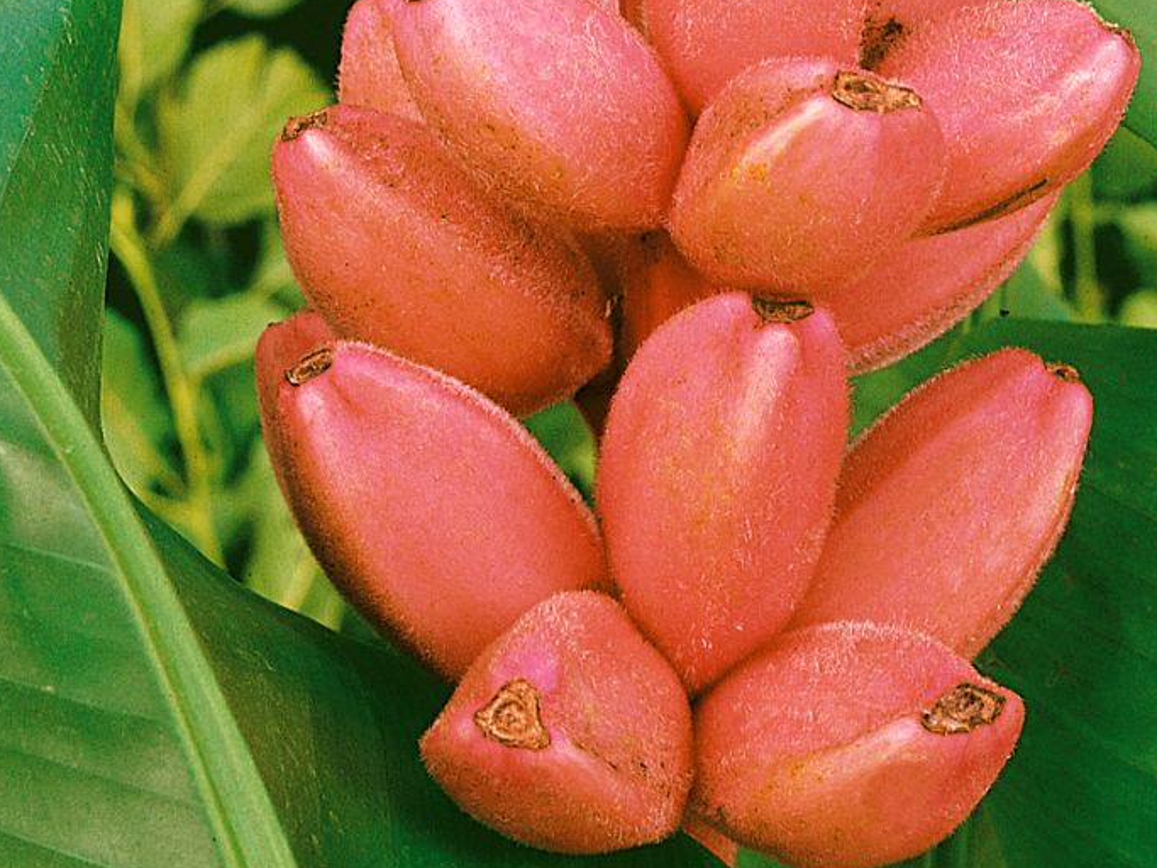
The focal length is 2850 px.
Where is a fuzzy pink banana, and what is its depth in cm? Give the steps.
Location: (722, 473)
Endpoints: (688, 690), (756, 300)
Span in the image = √((756 − 688)² + (690 − 300)²) = 396 px
Actual span ≈ 6.8 cm
Depth = focal length × actual span / span in the image = 2850 × 6.8 / 396 = 48.9 cm
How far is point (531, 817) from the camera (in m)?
0.482
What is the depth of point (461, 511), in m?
0.499
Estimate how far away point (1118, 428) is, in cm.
63.9
